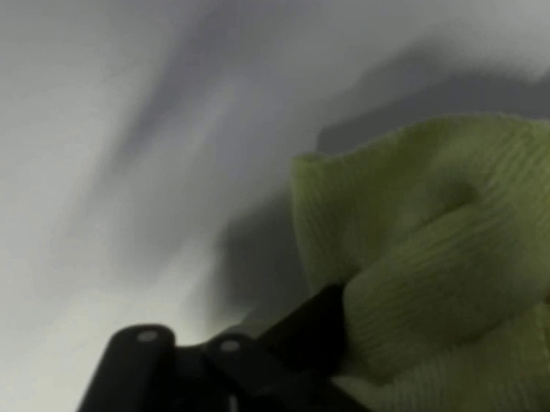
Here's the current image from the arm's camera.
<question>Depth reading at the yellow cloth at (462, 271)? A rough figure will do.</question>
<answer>113 mm</answer>
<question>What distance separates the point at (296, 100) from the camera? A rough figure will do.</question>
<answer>142 mm</answer>
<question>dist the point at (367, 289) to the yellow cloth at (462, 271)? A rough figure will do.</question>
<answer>23 mm</answer>
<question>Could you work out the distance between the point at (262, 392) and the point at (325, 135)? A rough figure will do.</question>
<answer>72 mm</answer>
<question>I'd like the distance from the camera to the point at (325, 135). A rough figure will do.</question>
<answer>145 mm</answer>
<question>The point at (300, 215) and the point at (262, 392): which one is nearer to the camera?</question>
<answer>The point at (262, 392)</answer>
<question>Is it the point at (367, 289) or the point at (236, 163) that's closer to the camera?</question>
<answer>The point at (367, 289)</answer>
